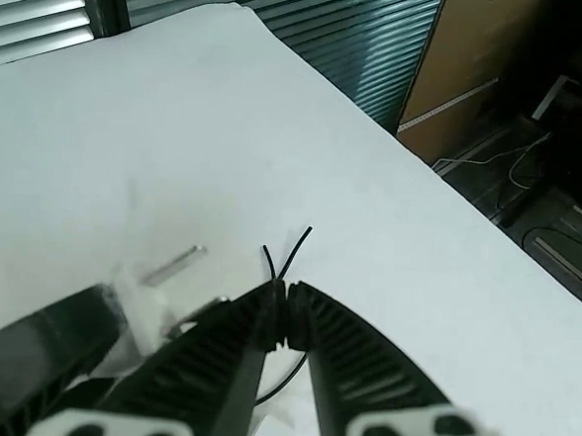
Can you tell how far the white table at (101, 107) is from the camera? 0.498 m.
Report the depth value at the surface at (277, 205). 0.448 m.
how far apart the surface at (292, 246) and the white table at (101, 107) 0.265 m.
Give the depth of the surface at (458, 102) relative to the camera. 1.342 m.
